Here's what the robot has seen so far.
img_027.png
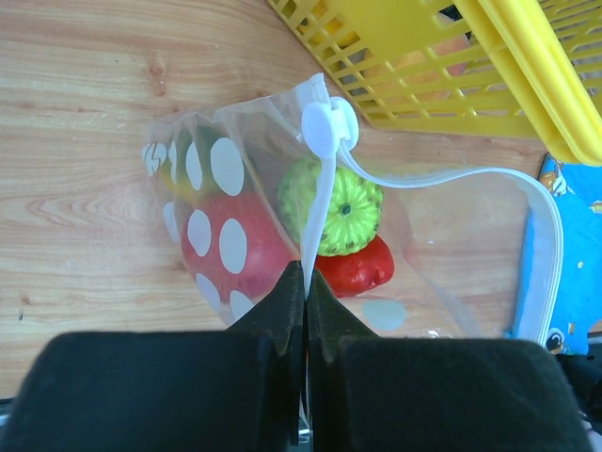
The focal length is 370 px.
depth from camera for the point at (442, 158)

Roughly 16.5 in from the viewpoint.

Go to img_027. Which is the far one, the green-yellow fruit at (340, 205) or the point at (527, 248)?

The point at (527, 248) is the more distant one.

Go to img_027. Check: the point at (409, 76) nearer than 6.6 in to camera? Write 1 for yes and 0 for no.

0

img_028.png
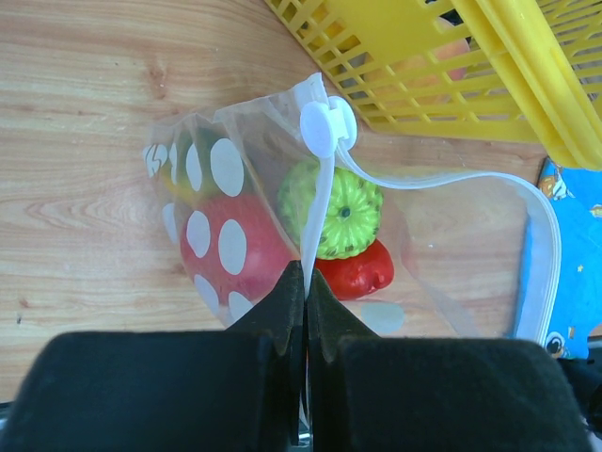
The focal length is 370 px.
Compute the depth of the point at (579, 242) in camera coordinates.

The point at (579, 242) sits about 19.7 in away.

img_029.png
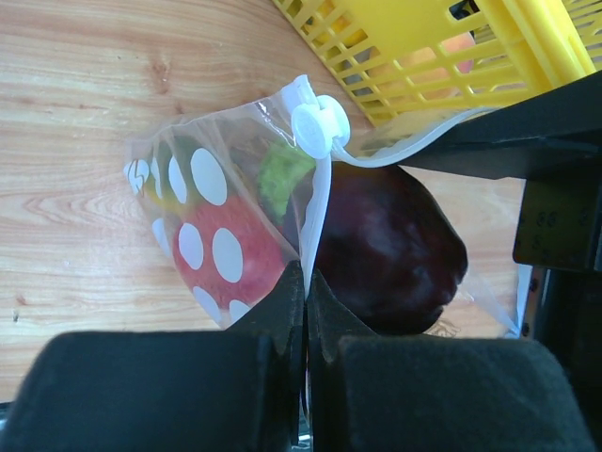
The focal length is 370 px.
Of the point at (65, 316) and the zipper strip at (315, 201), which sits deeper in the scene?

The point at (65, 316) is further.

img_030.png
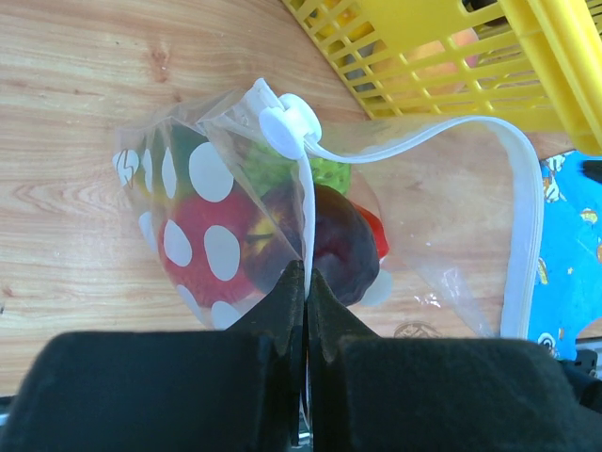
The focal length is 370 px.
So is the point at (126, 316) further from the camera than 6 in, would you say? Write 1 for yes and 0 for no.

1

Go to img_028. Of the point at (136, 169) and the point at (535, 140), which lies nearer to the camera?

The nearer one is the point at (535, 140).

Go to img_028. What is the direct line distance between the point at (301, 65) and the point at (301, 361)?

Best guess: 12.9 in.

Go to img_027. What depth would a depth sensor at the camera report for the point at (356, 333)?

Estimated at 3.2 in.

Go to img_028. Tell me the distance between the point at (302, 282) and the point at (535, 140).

Straight line: 6.3 in.

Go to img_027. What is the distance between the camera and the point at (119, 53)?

I'd estimate 12.1 in.

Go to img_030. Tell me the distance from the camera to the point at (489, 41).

Approximately 7.2 in.

